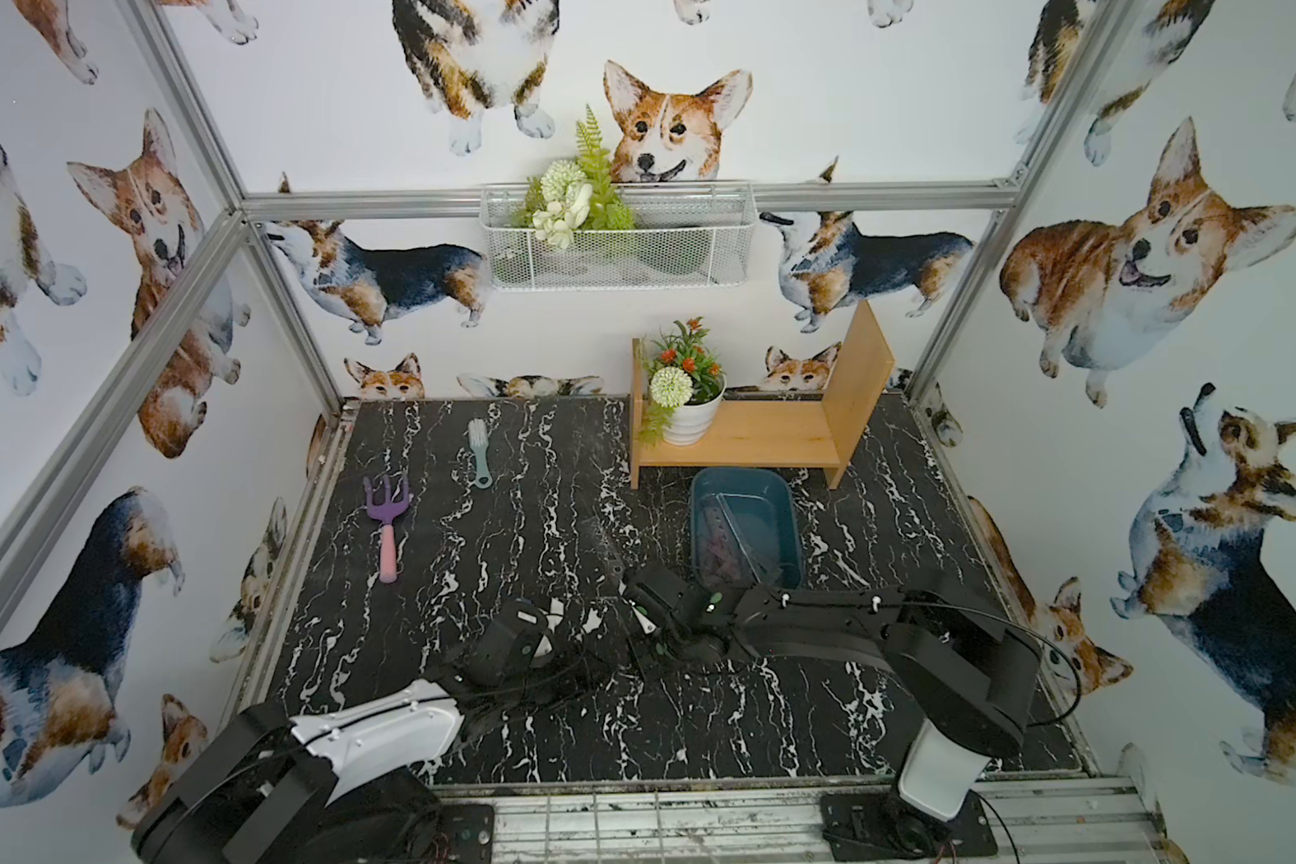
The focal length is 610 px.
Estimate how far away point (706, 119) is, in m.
0.881
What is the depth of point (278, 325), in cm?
107.6
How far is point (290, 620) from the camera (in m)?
0.949
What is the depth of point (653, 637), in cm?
78.4
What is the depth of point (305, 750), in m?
0.465
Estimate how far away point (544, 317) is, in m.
1.124
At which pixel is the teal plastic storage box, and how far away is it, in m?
(745, 522), 1.056 m
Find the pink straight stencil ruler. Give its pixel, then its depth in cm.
(724, 560), 99.8 cm
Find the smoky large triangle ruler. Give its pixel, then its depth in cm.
(731, 558), 99.8 cm
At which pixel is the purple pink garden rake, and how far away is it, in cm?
(388, 559), 99.6 cm
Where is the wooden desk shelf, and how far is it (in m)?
(829, 431), 1.091 m
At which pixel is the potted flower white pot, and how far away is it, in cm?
(685, 385), 93.4 cm
